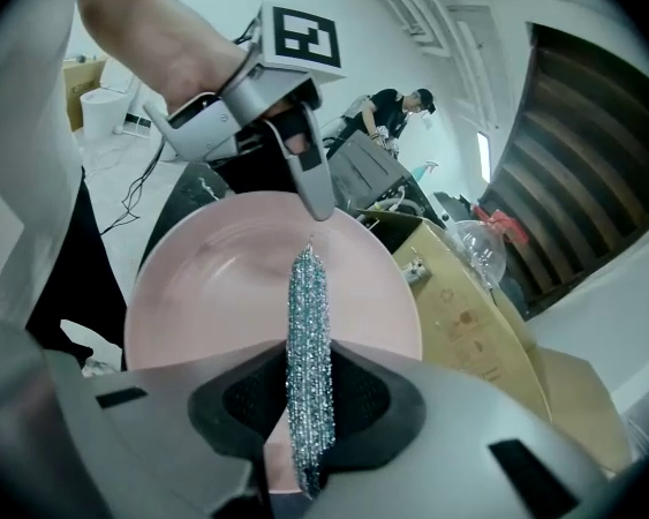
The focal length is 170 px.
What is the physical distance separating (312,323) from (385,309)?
0.143 m

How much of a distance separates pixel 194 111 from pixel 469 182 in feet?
14.748

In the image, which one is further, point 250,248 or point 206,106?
point 250,248

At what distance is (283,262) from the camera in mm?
176

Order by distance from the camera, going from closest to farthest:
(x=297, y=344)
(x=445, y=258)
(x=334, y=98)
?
(x=297, y=344) → (x=445, y=258) → (x=334, y=98)

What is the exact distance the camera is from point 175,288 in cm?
11.0

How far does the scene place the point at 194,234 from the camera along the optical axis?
111mm

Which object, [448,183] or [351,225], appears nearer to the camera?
[351,225]

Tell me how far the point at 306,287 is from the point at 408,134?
2.915m

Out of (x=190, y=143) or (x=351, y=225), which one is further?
(x=351, y=225)

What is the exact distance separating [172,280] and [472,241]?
646 mm

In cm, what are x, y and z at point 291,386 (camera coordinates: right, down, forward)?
(-1.6, 6.3, 7.4)

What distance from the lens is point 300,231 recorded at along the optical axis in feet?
0.599

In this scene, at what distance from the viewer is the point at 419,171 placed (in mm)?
911

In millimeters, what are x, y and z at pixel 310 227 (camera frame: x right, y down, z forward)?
(-15, -34, 186)

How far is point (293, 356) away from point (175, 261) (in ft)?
0.351

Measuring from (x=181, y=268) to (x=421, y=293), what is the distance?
44.4cm

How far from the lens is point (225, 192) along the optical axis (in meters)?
0.295

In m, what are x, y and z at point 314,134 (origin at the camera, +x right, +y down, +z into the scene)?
(-0.007, -0.098, 0.119)

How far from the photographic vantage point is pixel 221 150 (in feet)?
0.348

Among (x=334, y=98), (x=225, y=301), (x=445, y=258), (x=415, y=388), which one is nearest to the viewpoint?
(x=415, y=388)

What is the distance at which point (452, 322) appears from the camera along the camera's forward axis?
0.312 meters

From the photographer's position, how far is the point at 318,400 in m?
0.071
